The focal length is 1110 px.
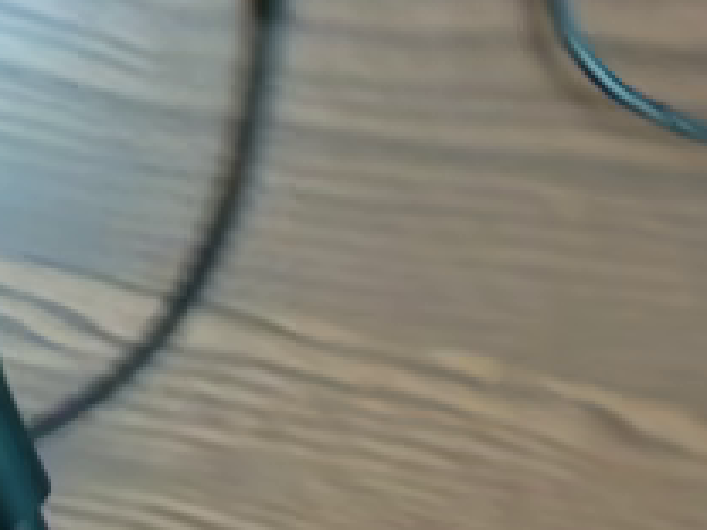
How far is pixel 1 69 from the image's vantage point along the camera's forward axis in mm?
224

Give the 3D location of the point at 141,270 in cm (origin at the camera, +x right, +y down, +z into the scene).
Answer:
(-4.9, 0.1, 25.5)

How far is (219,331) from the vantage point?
273mm

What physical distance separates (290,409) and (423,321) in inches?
1.84

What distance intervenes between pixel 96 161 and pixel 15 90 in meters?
0.03

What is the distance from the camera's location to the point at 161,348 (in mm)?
263

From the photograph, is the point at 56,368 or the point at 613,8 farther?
the point at 613,8

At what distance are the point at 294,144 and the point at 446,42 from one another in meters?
0.05

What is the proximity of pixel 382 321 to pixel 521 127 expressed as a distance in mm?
65

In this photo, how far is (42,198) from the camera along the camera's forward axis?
236 mm

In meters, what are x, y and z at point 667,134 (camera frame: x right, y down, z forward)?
(0.089, -0.037, 0.361)

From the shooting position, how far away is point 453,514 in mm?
342

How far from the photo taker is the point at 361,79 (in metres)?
0.28

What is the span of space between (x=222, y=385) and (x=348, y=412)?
0.142 ft

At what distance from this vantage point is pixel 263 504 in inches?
11.57

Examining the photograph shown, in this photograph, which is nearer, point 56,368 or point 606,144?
point 56,368

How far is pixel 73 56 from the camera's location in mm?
234

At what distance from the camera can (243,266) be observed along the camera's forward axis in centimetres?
27.4

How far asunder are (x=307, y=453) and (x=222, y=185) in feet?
0.26

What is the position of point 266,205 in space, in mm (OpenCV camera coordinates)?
(-22, -14, 274)
